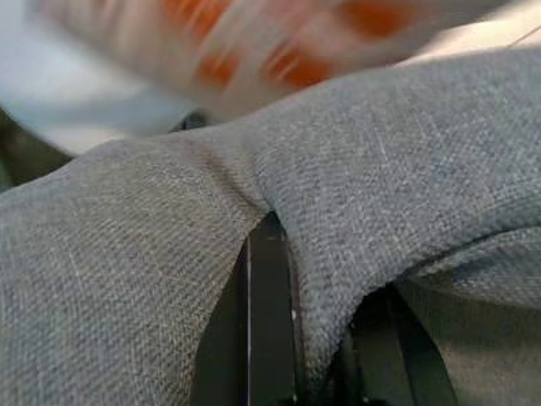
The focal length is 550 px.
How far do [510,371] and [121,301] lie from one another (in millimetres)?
75

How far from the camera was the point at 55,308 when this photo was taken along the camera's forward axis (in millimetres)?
84

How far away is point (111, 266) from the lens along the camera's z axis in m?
0.092

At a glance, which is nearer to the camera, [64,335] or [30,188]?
[64,335]

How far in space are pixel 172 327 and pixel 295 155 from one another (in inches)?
1.44

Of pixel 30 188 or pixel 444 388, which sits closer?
pixel 444 388

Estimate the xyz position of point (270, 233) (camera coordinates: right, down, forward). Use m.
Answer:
(0.000, 0.005, 0.090)

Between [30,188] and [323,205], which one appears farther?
[30,188]

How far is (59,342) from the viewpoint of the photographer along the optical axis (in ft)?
0.260

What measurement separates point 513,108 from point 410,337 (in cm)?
3.8

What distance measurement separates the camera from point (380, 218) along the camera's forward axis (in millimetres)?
79

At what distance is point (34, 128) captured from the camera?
87.9 centimetres

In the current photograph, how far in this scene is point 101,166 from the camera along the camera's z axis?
0.125 meters

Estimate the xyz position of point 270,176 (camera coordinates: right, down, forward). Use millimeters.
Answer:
(0, -5, 105)

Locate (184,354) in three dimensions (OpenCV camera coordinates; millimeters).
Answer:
(-13, 22, 84)

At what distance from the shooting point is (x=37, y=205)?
0.110 meters

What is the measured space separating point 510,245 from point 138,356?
0.054m

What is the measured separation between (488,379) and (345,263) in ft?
0.174

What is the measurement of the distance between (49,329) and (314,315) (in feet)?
0.125

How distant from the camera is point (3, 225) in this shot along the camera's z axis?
0.103 m

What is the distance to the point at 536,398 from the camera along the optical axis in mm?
113
